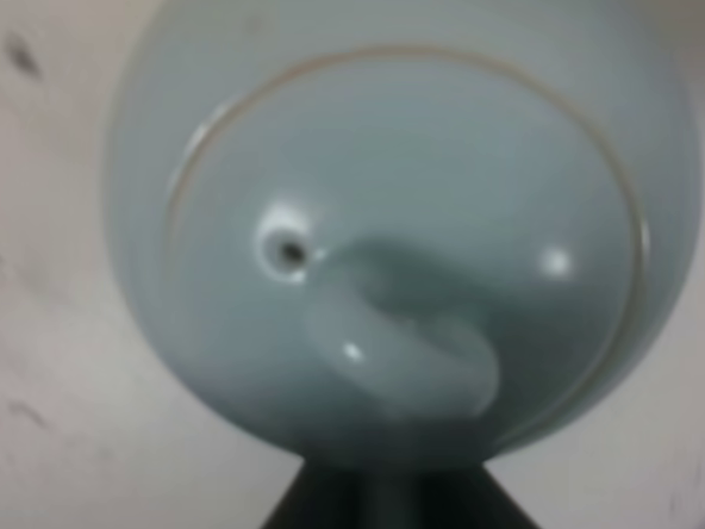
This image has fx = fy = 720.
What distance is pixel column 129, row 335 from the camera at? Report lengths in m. 0.263 metres
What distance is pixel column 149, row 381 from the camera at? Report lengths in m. 0.267 metres
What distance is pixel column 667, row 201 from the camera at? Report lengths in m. 0.236 metres
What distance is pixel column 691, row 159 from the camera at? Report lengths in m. 0.234 metres
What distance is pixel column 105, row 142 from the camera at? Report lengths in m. 0.245 metres
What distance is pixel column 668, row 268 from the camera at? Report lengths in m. 0.242 metres
